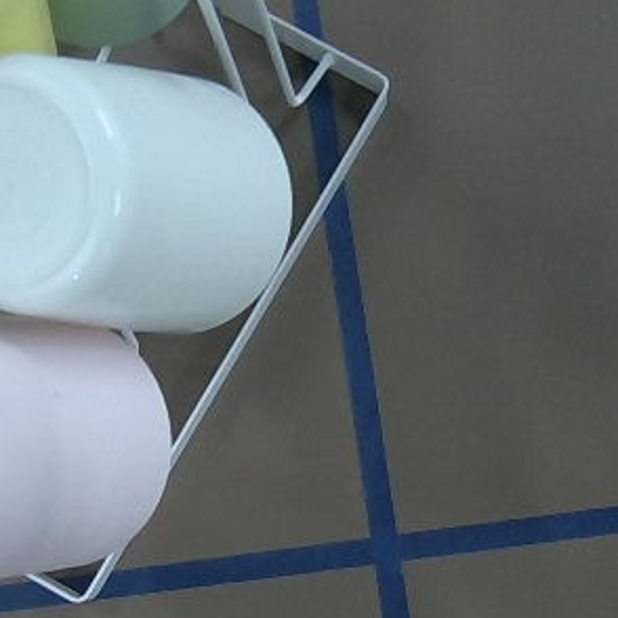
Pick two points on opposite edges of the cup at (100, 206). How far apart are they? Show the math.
Real size ~ 6.0 cm
Endpoints: (84, 323), (120, 67)
Apparent size = sqrt((120 - 84)**2 + (323 - 67)**2) = 259 px
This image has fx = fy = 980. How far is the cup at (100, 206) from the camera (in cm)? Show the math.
Depth = focal length * real size / apparent size = 980 * 6.0 / 259 = 22.7 cm
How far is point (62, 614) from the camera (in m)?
0.362
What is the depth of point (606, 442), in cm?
35.8
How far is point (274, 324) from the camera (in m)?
0.369
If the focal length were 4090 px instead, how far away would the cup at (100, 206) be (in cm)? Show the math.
Depth = focal length * real size / apparent size = 4090 * 6.0 / 259 = 94.7 cm
